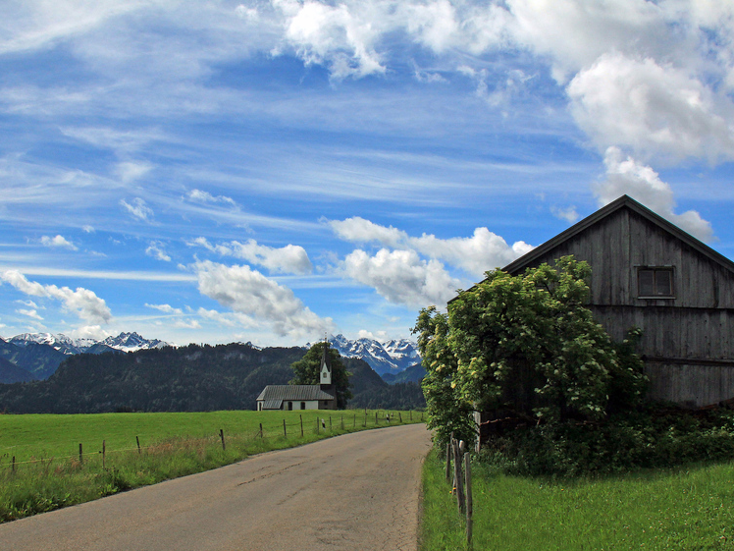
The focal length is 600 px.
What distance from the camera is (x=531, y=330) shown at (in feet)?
58.2

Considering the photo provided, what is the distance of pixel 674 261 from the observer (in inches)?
836

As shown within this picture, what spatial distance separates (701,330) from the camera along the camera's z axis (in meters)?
20.8

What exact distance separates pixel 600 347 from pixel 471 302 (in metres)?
4.23

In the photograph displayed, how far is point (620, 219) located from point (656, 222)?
1202mm

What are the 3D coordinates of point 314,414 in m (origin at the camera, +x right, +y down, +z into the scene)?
(-6.98, 18.57, 79.64)

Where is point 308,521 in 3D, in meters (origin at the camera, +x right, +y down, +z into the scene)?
(-1.27, 5.33, 12.98)

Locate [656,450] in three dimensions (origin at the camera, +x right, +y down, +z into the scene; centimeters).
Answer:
(839, 506, 1737)

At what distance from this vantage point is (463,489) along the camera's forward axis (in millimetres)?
13701

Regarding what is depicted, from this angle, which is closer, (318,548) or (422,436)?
(318,548)

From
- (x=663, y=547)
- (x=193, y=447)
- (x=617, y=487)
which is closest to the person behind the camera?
(x=663, y=547)

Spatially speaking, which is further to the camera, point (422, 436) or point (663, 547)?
point (422, 436)

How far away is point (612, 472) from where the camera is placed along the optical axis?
16794 millimetres

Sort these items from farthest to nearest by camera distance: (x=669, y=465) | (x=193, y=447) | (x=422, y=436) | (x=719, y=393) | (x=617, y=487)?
1. (x=422, y=436)
2. (x=193, y=447)
3. (x=719, y=393)
4. (x=669, y=465)
5. (x=617, y=487)

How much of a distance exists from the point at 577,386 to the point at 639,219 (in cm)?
777

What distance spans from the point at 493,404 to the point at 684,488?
24.3 ft

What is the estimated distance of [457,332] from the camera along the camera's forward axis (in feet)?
61.7

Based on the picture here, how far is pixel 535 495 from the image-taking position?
14.3m

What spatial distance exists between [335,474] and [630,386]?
10.4 m

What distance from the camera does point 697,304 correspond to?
20.8 meters

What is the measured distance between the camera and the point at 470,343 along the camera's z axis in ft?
61.4

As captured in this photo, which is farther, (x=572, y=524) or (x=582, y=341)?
(x=582, y=341)

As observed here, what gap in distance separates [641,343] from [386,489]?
10.3 meters
